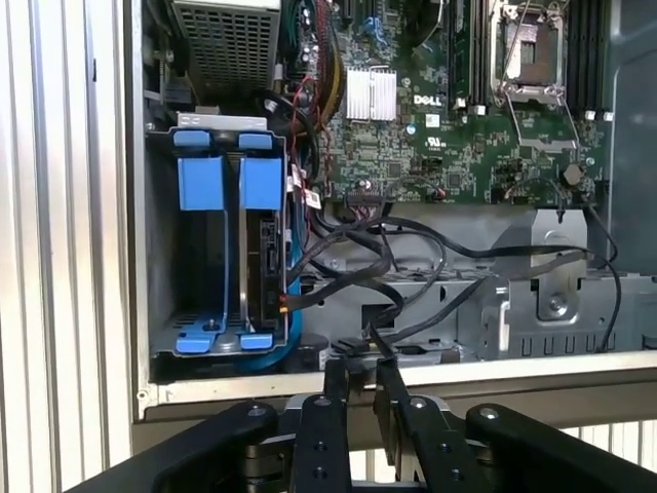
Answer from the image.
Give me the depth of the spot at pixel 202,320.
roughly 10.0in
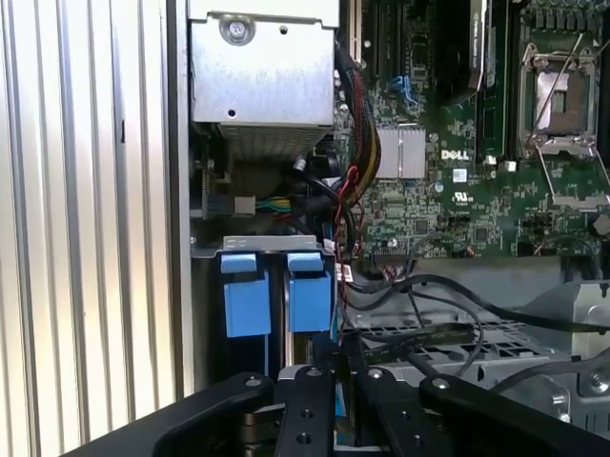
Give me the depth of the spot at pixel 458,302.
roughly 13.8in
